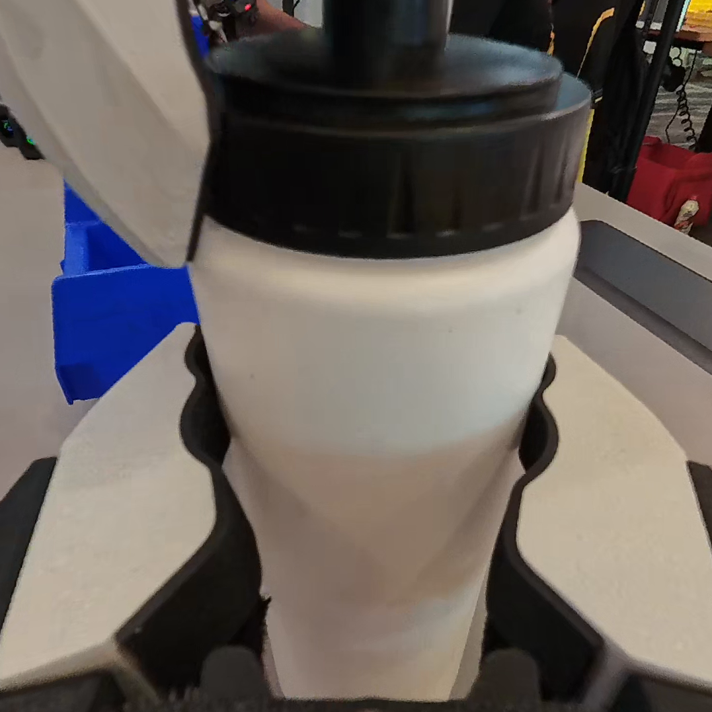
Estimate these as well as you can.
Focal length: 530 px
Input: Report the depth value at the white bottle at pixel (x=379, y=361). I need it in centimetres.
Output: ~7.9 cm.
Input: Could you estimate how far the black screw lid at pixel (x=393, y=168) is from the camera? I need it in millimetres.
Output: ~67 mm.
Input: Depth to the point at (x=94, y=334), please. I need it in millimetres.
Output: ~269 mm.
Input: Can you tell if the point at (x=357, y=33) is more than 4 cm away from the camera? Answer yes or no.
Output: Yes.
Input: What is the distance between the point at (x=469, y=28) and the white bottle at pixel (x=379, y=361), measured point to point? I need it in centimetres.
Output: ~119.3 cm.
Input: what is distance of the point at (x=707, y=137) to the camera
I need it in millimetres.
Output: ~2544 mm.
